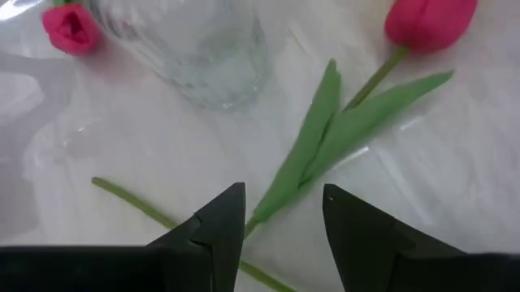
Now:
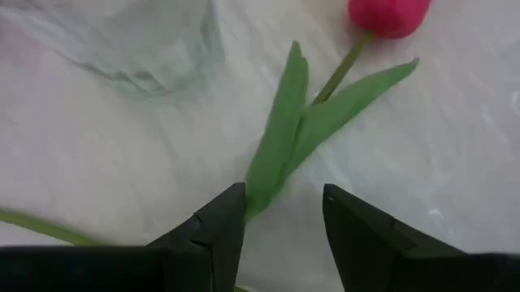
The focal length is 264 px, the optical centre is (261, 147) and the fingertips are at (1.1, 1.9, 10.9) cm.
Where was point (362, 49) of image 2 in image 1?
[397, 62]
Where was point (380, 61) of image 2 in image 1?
[420, 72]
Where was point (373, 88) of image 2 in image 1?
[401, 97]
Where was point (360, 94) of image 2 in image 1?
[387, 102]
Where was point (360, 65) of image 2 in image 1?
[398, 77]
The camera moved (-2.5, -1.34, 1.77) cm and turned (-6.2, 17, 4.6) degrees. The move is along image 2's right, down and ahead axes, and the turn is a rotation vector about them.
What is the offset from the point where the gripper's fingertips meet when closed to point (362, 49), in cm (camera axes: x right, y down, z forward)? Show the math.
In image 1: (397, 62)
Lens distortion: small
Without the rotation = (397, 62) rotated by (6.2, -17, -4.6) degrees = (305, 32)
Shift in x = 305 - 362 = -57 px
Pixels from centre = 305 - 261 = 44 px
Depth = (focal length * move right - pixels from centre * move ahead) / shift = (264 * (-2.5) - 44 * 1.77) / (-57) = (-660 - 77.88) / (-57) = -737.88 / (-57) = 12.9 cm
Right of the camera = (x - centre x) * depth / focal length = (362 - 261) * 12.9 / 264 = 4.9 cm
Down from the camera = (y - centre y) * depth / focal length = (49 - 147) * 12.9 / 264 = -4.8 cm
Offset = (right, down, depth) - fingertips = (4.9, -4.8, 12.9) - (1.1, 1.9, 10.9) = (3.8, -6.7, 2.0) cm
If I closed now, would that point be between the fingertips? no
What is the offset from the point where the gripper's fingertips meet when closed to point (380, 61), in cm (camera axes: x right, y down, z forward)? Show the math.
In image 1: (420, 72)
Lens distortion: small
Without the rotation = (420, 72) rotated by (6.2, -17, -4.6) degrees = (324, 42)
Shift in x = 324 - 380 = -56 px
Pixels from centre = 324 - 261 = 63 px
Depth = (focal length * move right - pixels from centre * move ahead) / shift = (264 * (-2.5) - 63 * 1.77) / (-56) = (-660 - 111.51) / (-56) = -771.51 / (-56) = 13.8 cm
Right of the camera = (x - centre x) * depth / focal length = (380 - 261) * 13.8 / 264 = 6.2 cm
Down from the camera = (y - centre y) * depth / focal length = (61 - 147) * 13.8 / 264 = -4.5 cm
Offset = (right, down, depth) - fingertips = (6.2, -4.5, 13.8) - (1.1, 1.9, 10.9) = (5.1, -6.4, 2.9) cm
If I closed now, would that point be between the fingertips? no
